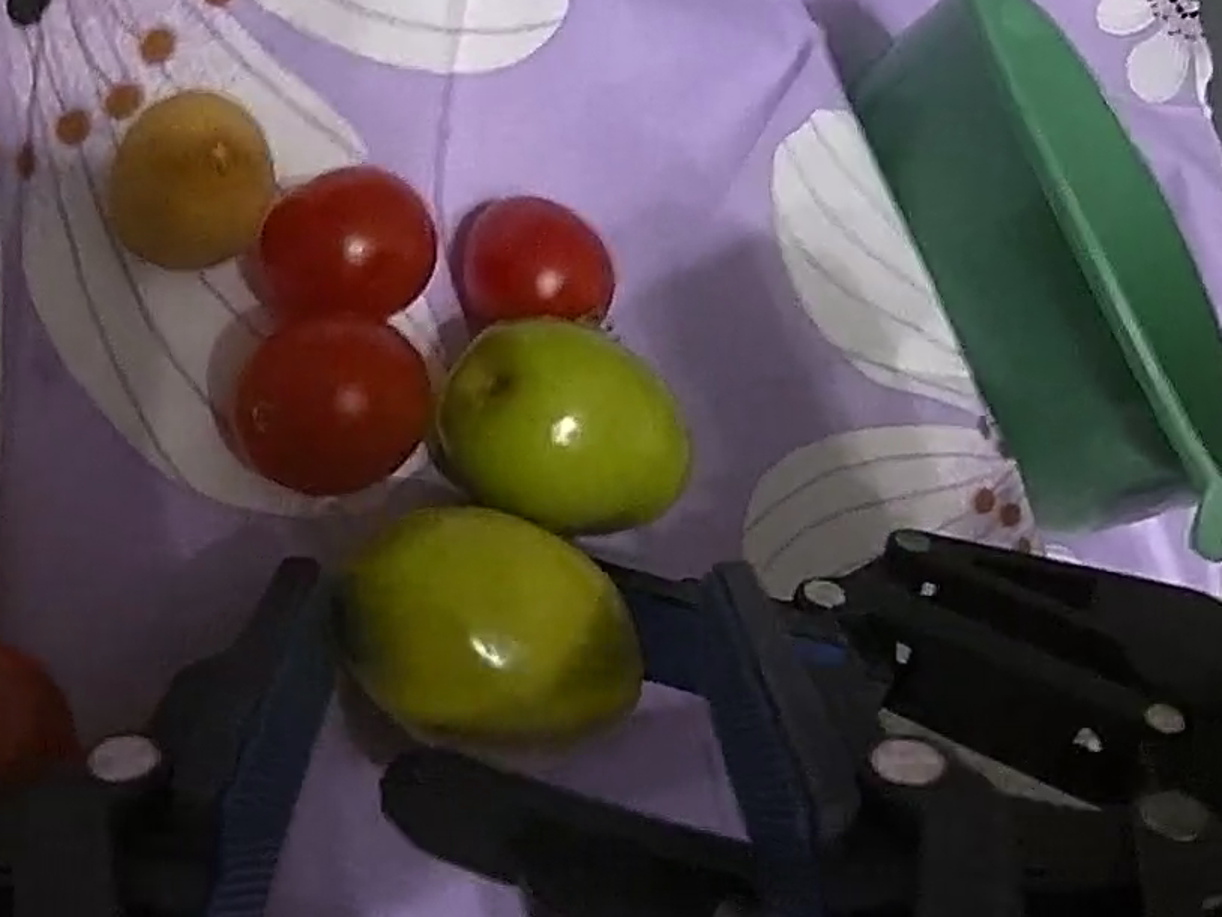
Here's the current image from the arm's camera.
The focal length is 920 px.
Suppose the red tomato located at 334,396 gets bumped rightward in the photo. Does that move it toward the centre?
yes

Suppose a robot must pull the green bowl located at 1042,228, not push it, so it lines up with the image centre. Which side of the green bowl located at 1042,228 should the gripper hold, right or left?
left

